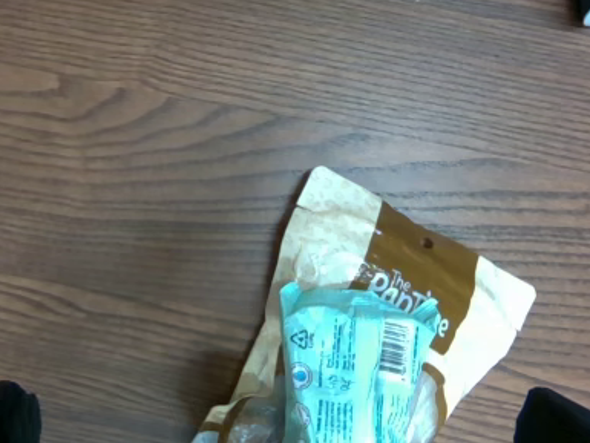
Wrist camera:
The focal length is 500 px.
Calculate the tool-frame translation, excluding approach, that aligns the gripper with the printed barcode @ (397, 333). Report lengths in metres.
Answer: The alignment correction needed for the printed barcode @ (397, 333) in the gripper frame is 0.064 m right and 0.078 m down.
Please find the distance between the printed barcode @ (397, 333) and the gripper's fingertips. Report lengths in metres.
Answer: The printed barcode @ (397, 333) is 0.163 m away.
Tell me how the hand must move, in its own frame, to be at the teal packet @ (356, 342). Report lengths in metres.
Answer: Measured from the fingertips in the gripper's own frame, the teal packet @ (356, 342) lies 0.043 m right, 0.082 m down and 0.125 m forward.
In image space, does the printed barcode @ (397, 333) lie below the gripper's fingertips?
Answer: No.
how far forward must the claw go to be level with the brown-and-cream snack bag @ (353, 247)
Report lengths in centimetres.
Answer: 16.2 cm or so.
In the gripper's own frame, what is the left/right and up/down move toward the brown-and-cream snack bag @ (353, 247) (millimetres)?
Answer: The in-plane displacement from the gripper axis to the brown-and-cream snack bag @ (353, 247) amounts to 45 mm right and 48 mm down.
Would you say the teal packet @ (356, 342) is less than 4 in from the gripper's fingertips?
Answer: No.
